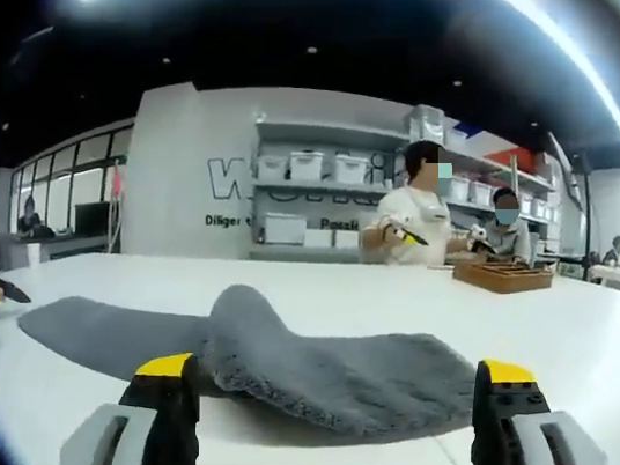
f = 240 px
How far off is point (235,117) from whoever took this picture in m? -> 2.56 m.
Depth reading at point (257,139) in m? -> 2.51 m.
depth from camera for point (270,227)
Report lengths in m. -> 2.25 m.
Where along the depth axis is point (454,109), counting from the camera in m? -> 2.62 m.
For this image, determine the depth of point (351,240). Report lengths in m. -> 2.36 m.
